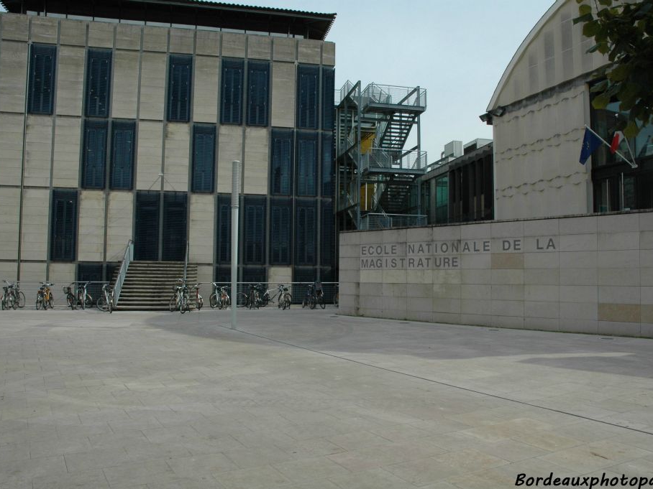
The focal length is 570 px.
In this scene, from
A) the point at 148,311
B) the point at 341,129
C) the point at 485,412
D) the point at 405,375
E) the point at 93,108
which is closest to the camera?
the point at 485,412

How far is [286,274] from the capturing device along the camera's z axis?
1157 inches

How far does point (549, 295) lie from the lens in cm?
1511

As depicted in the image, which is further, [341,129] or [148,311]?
[341,129]

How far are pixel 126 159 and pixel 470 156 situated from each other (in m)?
20.1

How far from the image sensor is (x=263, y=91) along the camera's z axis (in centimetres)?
2984

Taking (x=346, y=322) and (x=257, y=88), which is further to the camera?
(x=257, y=88)

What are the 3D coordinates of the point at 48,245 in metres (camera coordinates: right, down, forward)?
(-13.21, 0.03, 27.50)

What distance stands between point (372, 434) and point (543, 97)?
2237 centimetres

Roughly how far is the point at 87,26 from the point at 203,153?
8360 mm

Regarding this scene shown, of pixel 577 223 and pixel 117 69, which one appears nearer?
pixel 577 223

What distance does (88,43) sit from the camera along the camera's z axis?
1124 inches

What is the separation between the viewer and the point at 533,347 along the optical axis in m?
11.9

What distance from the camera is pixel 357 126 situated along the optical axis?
30.5m

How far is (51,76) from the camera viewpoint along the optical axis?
28.2m

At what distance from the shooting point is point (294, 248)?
29.6 meters

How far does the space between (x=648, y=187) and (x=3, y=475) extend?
70.3 ft

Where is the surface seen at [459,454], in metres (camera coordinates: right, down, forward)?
(1.14, 1.81, 4.90)

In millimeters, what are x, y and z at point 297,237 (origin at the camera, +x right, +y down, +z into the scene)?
(-1506, -373, 29734)

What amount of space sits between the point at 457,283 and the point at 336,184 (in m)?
17.8

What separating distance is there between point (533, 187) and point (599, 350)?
14.5m

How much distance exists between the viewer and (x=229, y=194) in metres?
29.4

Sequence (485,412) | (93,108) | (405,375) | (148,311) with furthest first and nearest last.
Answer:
(93,108)
(148,311)
(405,375)
(485,412)
